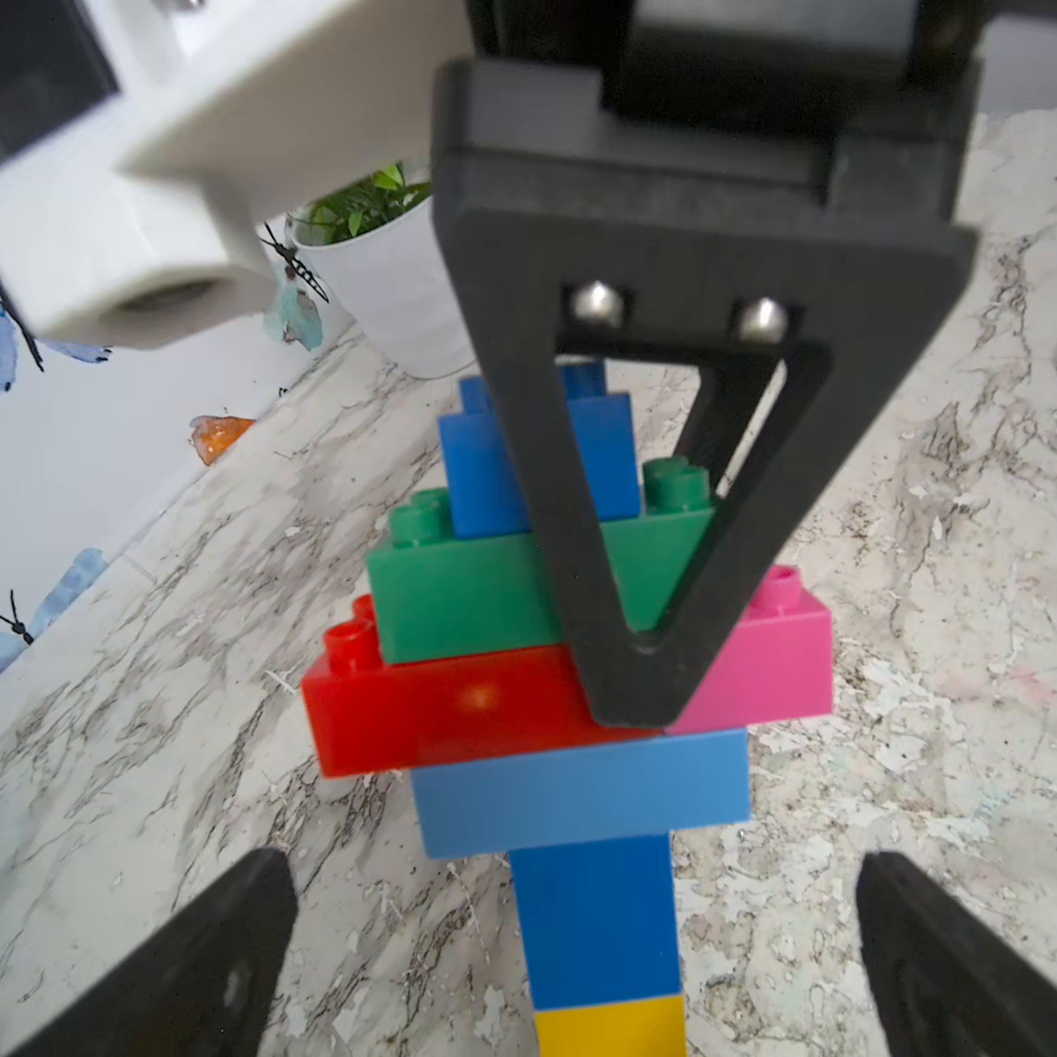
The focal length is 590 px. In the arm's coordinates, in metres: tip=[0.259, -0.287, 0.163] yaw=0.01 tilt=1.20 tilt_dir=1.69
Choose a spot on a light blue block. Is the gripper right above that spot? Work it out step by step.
Light blue block: at (582, 805)
Where the gripper would land: (623, 926)
Error right in the picture ≈ 0.001 m
Error up in the picture ≈ 0.012 m
Picture right, in the arm's axes = (cos(yaw), sin(yaw)) = (cos(0.01), sin(0.01)) = (1.000, 0.010)
Picture up, in the arm's axes = (-sin(yaw), cos(yaw)) = (-0.010, 1.000)
Move = error right * picture right + error up * picture up = 0.001 * (1.000, 0.010) + 0.012 * (-0.010, 1.000) = (0.001, 0.012) m
Goal = tip + move = (0.259, -0.287) + (0.001, 0.012) = (0.260, -0.275) m
Length of the move = sqrt(0.001^2 + 0.012^2) = 0.012 m
Lined up (within 0.02 m)? 0.012 < 0.02, so yes
